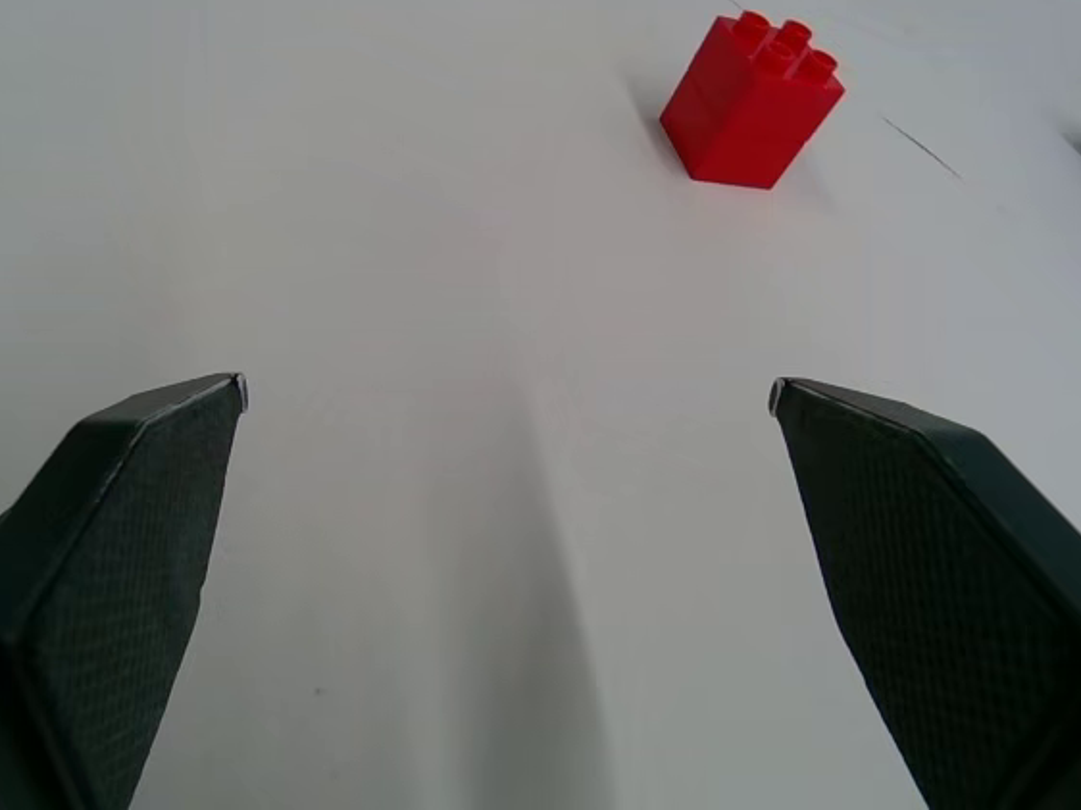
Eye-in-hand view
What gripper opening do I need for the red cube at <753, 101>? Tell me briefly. 0.043m
